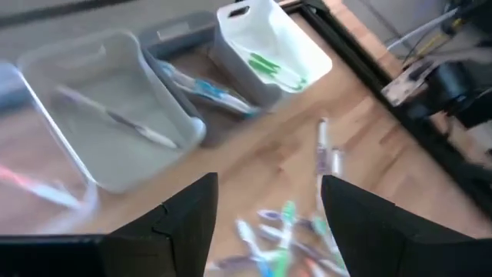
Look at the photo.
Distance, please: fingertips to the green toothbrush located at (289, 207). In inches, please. That's about 12.4 in.
